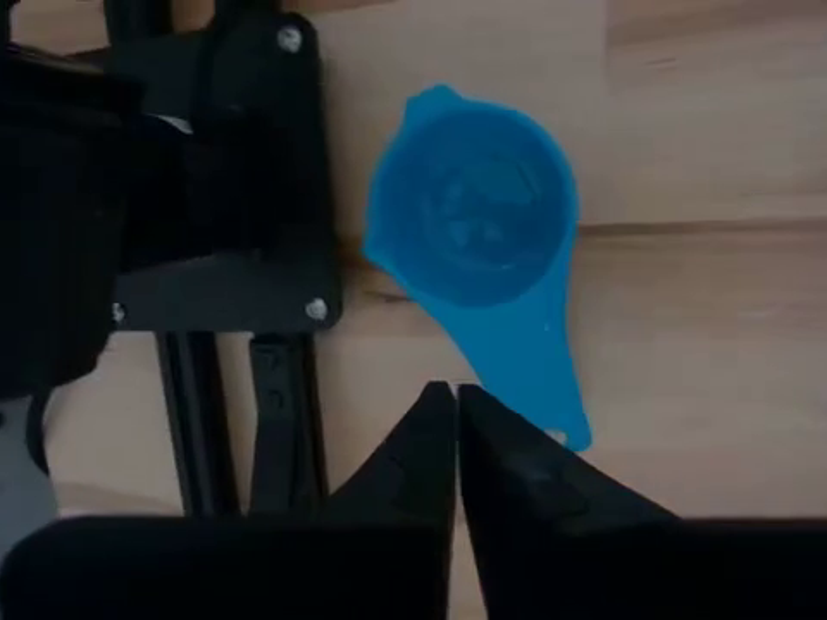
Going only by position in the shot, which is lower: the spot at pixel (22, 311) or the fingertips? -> the fingertips
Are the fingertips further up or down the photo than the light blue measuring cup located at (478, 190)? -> down
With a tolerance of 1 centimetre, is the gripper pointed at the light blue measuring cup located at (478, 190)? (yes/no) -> no
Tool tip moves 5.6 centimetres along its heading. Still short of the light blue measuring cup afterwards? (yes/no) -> yes
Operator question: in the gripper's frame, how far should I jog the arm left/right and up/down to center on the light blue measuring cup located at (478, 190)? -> 1.4 centimetres to the right; 2.9 centimetres up
